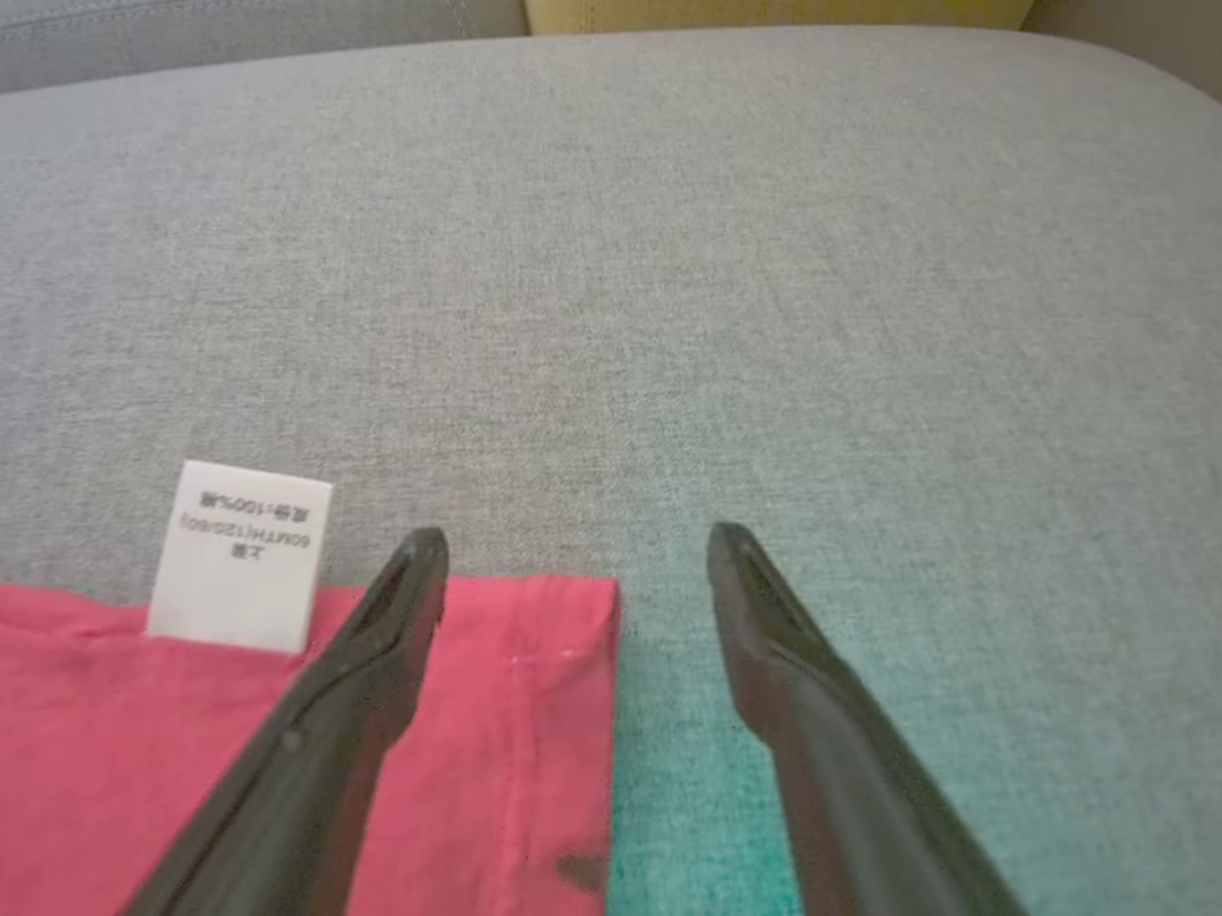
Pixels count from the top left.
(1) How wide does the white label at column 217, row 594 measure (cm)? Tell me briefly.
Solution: The width across the white label at column 217, row 594 works out to 2.8 centimeters.
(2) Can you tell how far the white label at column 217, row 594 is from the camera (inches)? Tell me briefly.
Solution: In camera coordinates, the white label at column 217, row 594 has a depth of 4.7 inches.
